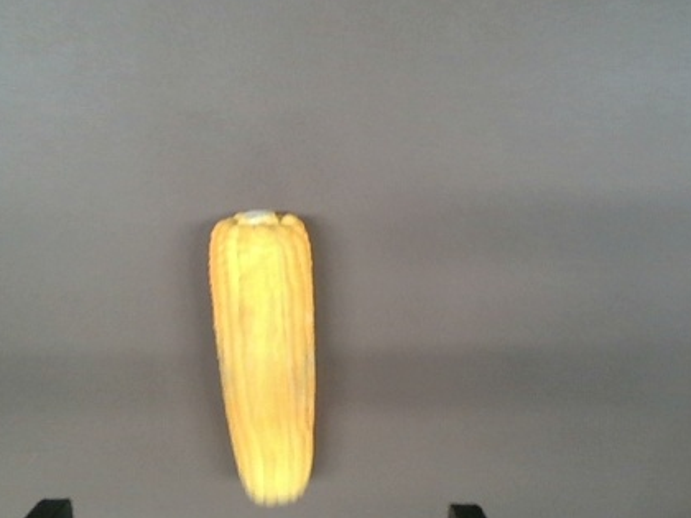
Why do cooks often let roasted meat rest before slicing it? Resting helps the meat hold on to more of its juices when it is cut.
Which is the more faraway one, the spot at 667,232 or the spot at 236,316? It would be the spot at 667,232.
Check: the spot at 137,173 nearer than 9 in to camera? nope
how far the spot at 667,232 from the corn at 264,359 Around 9.0 in.
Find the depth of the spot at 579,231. 13.9 in, roughly.
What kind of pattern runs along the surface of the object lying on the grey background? It has lengthwise ridges or rows running from one end to the other.
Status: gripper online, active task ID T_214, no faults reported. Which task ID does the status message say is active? The active task ID is T_214.
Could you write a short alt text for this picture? A single yellow ear of corn lies on a plain grey surface.
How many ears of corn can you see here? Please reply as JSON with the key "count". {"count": 1}
